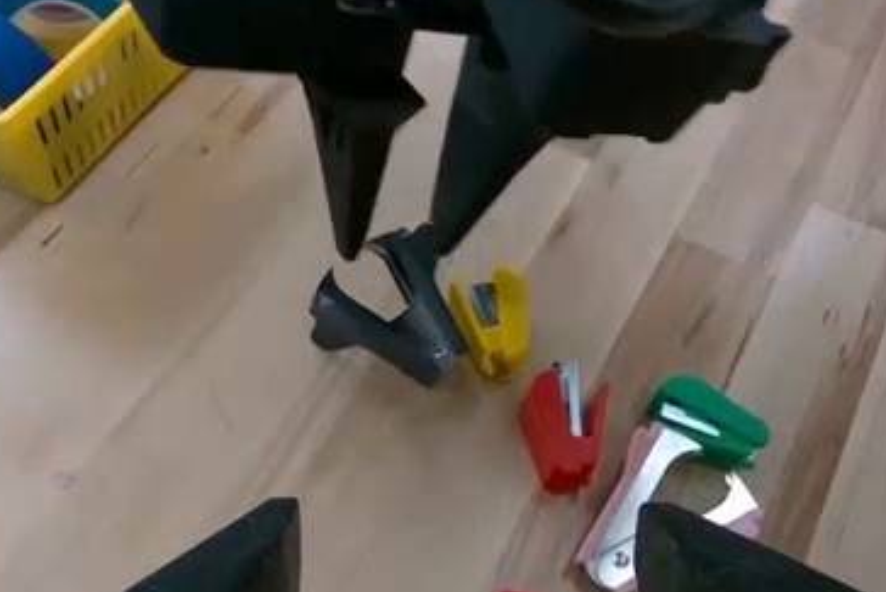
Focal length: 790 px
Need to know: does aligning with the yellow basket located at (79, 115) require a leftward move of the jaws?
yep
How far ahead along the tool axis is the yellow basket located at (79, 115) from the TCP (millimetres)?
221
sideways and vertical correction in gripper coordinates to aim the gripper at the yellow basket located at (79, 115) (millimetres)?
left by 133, up by 60
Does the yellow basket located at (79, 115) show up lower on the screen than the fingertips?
nope
